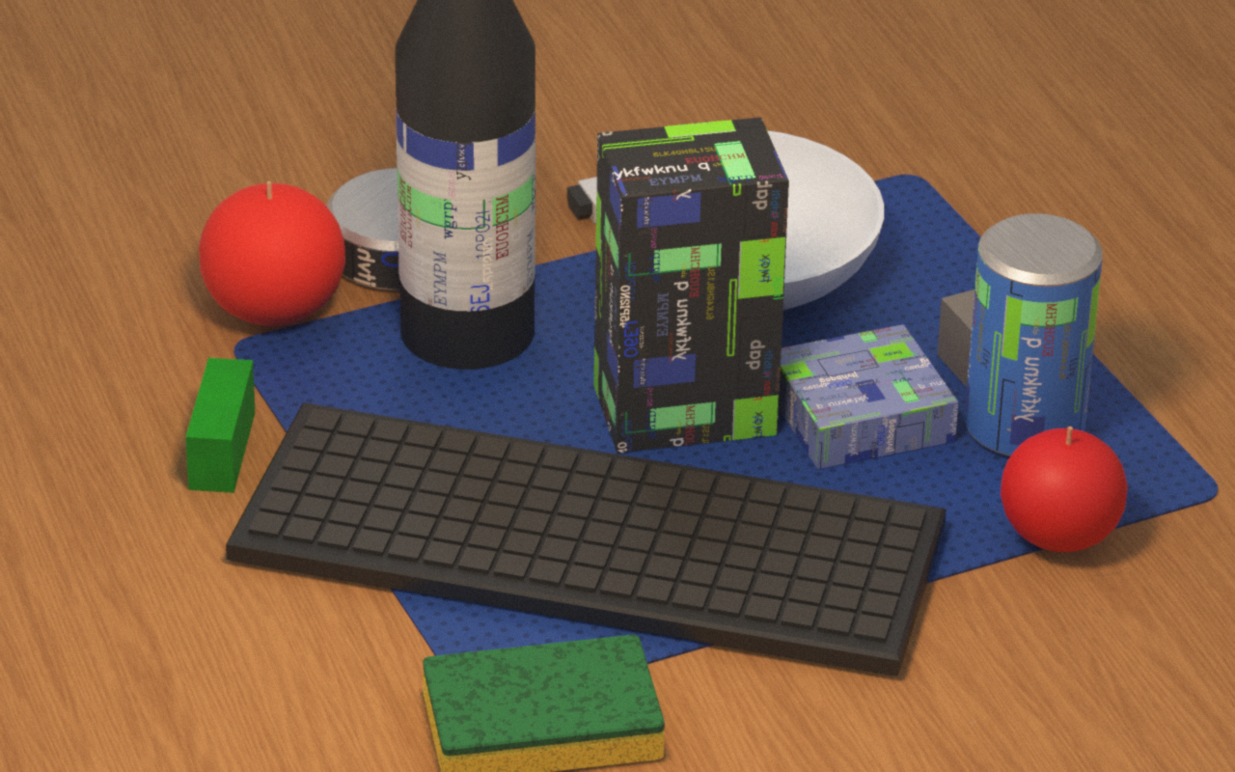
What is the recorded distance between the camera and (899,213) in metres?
2.40

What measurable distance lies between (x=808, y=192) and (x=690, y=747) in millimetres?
477

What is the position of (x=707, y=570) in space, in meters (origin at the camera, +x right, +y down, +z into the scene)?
(0.047, 0.096, 2.095)

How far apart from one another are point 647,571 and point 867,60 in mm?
560

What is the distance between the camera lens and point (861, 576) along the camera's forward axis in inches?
82.42

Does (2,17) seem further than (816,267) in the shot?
Yes

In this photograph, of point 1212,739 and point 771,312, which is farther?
point 771,312

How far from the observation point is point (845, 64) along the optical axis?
8.336ft

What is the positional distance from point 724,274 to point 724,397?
0.08 m

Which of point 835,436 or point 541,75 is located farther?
point 541,75

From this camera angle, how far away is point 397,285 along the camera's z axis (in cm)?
232.2

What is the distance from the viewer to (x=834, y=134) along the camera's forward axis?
8.116ft

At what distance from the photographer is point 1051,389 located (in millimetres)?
2174

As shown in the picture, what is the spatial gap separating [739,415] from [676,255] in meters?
0.12

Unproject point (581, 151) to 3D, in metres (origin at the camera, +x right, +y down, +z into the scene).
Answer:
(-0.022, -0.142, 2.453)

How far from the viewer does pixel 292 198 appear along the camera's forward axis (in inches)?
89.30

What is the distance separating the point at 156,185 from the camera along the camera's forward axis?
2416 mm
